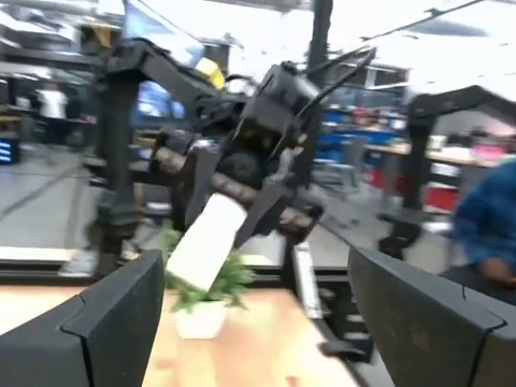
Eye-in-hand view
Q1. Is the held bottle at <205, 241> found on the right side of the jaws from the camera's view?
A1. No

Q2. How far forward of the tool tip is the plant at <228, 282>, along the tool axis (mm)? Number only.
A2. 329

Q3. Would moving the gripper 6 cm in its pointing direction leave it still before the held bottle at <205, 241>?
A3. Yes

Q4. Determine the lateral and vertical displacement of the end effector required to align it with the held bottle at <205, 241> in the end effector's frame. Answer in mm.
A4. left 24, then down 74

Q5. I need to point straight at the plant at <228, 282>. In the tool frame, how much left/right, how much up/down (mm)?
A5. left 2, then down 228

